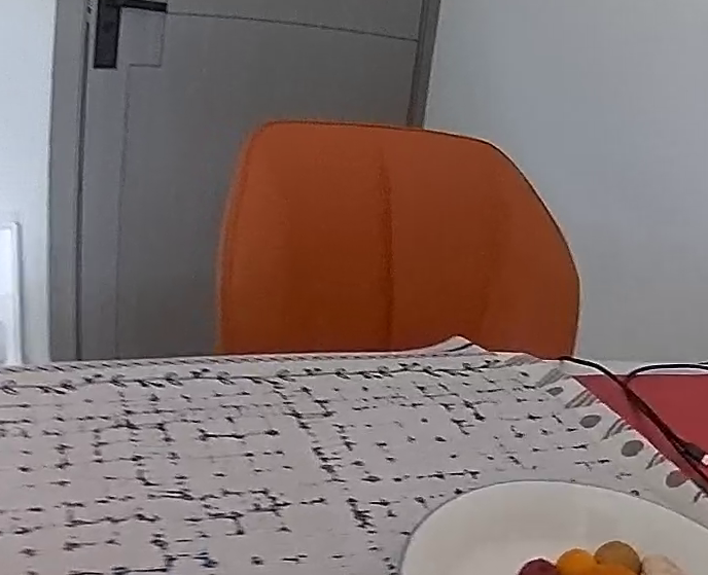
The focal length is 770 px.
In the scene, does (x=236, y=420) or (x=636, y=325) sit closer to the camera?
(x=236, y=420)

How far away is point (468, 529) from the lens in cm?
35.9

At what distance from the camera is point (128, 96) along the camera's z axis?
1.607 meters

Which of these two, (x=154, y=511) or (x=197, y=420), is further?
(x=197, y=420)

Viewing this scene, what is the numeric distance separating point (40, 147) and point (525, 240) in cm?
111.8

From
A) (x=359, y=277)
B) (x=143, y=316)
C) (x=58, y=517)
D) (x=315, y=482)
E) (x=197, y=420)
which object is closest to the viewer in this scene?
(x=58, y=517)

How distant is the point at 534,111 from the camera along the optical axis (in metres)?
1.481

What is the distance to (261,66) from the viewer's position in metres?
1.704

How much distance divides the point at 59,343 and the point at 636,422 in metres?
1.462

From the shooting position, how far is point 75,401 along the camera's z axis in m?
0.482

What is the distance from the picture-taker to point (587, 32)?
132.3 centimetres

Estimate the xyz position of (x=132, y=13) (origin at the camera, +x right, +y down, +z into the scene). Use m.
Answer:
(-0.463, -0.611, 1.552)

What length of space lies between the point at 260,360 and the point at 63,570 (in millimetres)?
280

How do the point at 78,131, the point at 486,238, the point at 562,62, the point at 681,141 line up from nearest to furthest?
the point at 486,238, the point at 681,141, the point at 562,62, the point at 78,131

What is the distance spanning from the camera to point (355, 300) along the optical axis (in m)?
0.881

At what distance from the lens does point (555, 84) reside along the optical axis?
142.3 centimetres

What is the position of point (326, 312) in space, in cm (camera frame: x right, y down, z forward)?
(-3.0, 2.7, 84.4)

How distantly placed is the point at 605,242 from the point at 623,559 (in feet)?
3.345

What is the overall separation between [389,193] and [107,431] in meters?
0.554

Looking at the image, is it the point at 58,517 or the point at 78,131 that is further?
the point at 78,131

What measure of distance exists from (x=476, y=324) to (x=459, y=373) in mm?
354

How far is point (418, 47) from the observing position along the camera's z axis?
6.013 feet

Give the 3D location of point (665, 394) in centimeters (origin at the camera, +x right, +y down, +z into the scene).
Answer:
(28.4, 8.8, 65.1)
